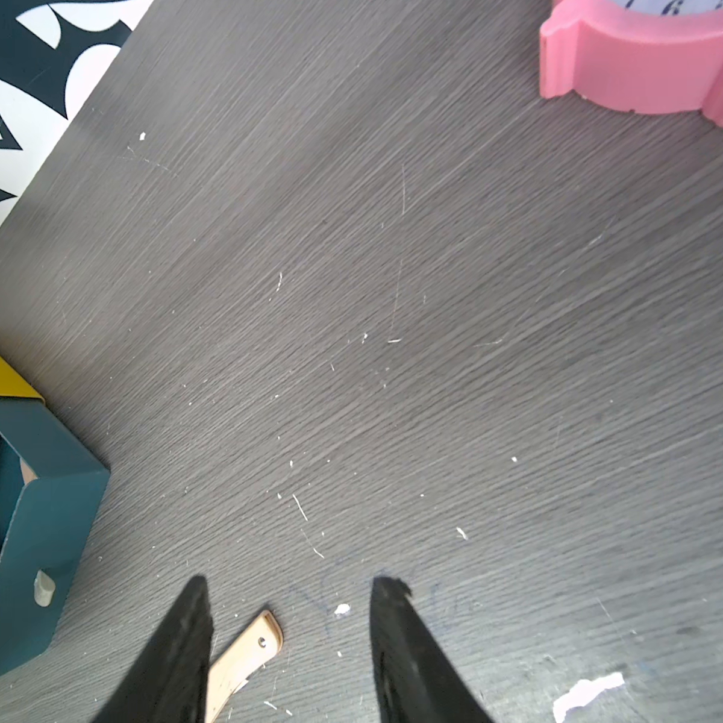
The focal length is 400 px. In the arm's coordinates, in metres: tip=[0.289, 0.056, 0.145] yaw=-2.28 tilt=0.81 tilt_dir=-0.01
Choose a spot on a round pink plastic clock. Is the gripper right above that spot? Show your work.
Round pink plastic clock: at (647, 56)
Where the gripper would land: (452, 502)
Offset right in the image ~ 0.086 m
Offset up in the image ~ 0.167 m
Image right, in the arm's axes = (cos(yaw), sin(yaw)) = (cos(-2.28), sin(-2.28)) = (-0.651, -0.759)
Image up, in the arm's axes = (-sin(yaw), cos(yaw)) = (0.759, -0.651)
Move = offset right * image right + offset up * image up = 0.086 * (-0.651, -0.759) + 0.167 * (0.759, -0.651) = (0.071, -0.174) m
New position = tip + move = (0.289, 0.056) + (0.071, -0.174) = (0.360, -0.118) m
Distance to move = sqrt(0.071**2 + (-0.174)**2) = 0.188 m
Lined up (within 0.02 m)? 0.188 >= 0.02, so no
